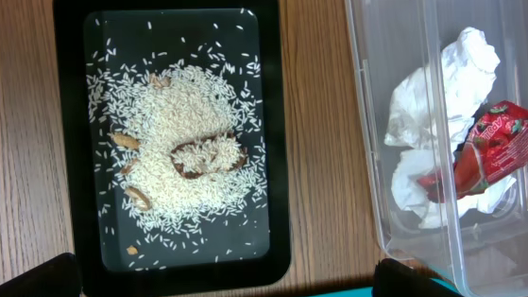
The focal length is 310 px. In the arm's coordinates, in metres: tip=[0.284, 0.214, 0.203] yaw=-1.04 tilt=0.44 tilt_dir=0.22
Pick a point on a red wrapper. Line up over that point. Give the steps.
Red wrapper: pixel (495, 155)
Spot straight below the gripper: (197, 190)
Error right in the image ≈ 0.292 m
Error up in the image ≈ 0.037 m
Image right, in the arm's axes = (cos(yaw), sin(yaw)) = (cos(-1.04), sin(-1.04)) = (0.506, -0.862)
Image up, in the arm's axes = (-sin(yaw), cos(yaw)) = (0.862, 0.506)
Move = error right * image right + error up * image up = 0.292 * (0.506, -0.862) + 0.037 * (0.862, 0.506) = (0.180, -0.233) m
New position = tip + move = (0.284, 0.214) + (0.180, -0.233) = (0.464, -0.019) m
Length of the move = sqrt(0.180^2 + (-0.233)^2) = 0.294 m
Already lined up (within 0.02 m)? 0.294 >= 0.02, so no
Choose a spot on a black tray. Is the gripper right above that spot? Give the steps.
Black tray: pixel (96, 16)
Spot straight below the gripper: (197, 190)
Error right in the image ≈ -0.095 m
Error up in the image ≈ 0.161 m
Image right, in the arm's axes = (cos(yaw), sin(yaw)) = (cos(-1.04), sin(-1.04)) = (0.506, -0.862)
Image up, in the arm's axes = (-sin(yaw), cos(yaw)) = (0.862, 0.506)
Move = error right * image right + error up * image up = -0.095 * (0.506, -0.862) + 0.161 * (0.862, 0.506) = (0.091, 0.163) m
New position = tip + move = (0.284, 0.214) + (0.091, 0.163) = (0.375, 0.377) m
Length of the move = sqrt(0.091^2 + 0.163^2) = 0.187 m
Lined up (within 0.02 m)? 0.187 >= 0.02, so no
